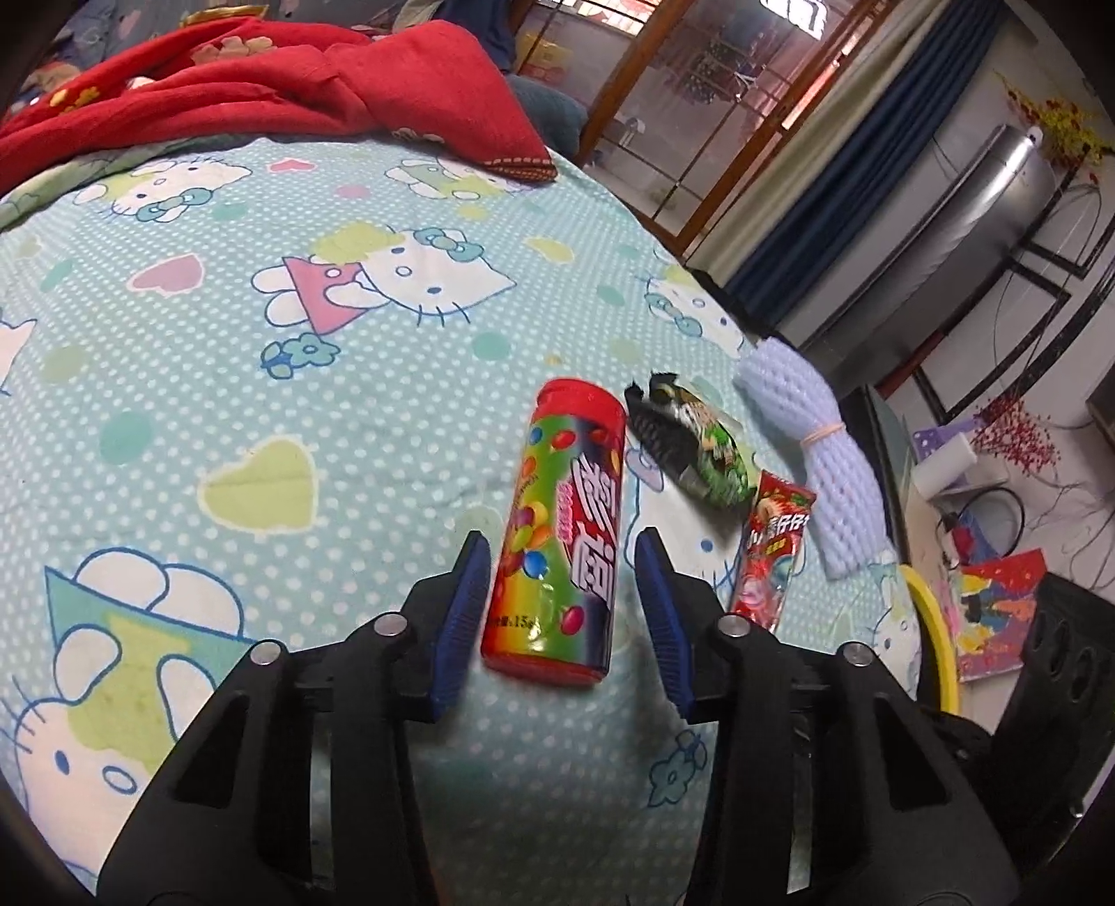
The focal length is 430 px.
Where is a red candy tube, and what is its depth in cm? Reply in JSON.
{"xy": [558, 530], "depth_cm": 10.8}
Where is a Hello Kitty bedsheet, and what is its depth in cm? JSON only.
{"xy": [244, 349], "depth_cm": 11.7}
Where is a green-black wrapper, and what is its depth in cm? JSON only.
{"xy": [697, 440], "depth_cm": 16.4}
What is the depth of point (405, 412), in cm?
13.5
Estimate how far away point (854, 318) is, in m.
1.40
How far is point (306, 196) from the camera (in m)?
0.18
